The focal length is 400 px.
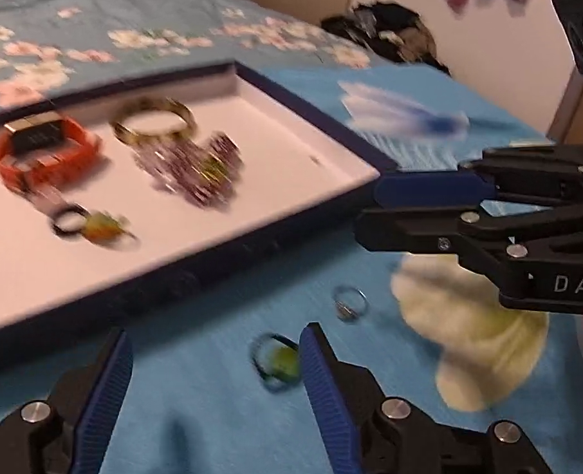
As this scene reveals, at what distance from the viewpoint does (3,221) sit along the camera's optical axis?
0.600 feet

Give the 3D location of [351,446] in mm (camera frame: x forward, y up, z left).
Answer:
(72, -42, -14)

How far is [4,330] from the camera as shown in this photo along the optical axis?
0.372ft

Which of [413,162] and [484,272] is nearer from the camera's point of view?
[484,272]

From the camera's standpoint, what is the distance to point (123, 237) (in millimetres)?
196

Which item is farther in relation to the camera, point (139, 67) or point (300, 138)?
point (139, 67)

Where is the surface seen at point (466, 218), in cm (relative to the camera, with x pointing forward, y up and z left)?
(13.4, 0.6, -6.4)

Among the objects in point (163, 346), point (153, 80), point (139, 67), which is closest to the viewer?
point (163, 346)

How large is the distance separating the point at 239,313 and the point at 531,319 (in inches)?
7.12

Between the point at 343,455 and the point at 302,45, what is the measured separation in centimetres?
84.7

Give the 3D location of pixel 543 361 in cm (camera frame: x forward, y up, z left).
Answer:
(19.2, -7.1, -15.3)

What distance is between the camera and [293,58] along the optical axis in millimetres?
698

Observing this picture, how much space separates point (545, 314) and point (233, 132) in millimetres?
260

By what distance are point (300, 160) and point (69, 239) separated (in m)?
0.166

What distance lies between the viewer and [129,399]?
0.137 metres

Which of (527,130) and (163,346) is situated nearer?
(163,346)

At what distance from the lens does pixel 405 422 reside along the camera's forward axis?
0.248ft

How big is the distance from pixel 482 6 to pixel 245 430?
69.52 inches

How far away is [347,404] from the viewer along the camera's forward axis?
8.4 centimetres

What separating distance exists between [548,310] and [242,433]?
0.117 metres

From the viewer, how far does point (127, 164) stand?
0.789ft

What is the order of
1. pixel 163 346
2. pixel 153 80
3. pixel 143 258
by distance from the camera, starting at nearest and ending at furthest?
pixel 163 346 < pixel 143 258 < pixel 153 80

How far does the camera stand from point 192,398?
0.145m
